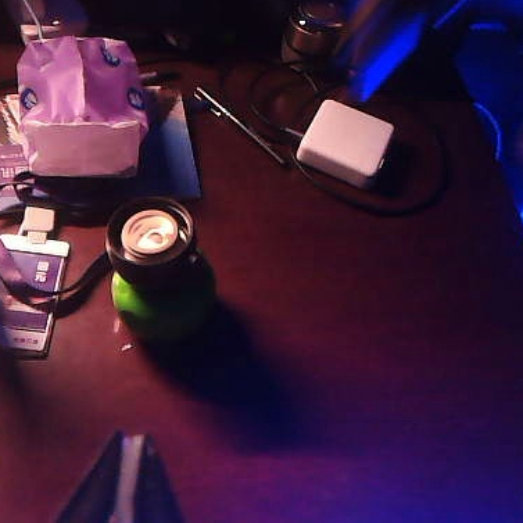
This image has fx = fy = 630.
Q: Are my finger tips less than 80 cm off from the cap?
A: yes
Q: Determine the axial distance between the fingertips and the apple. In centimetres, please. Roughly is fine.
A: 29
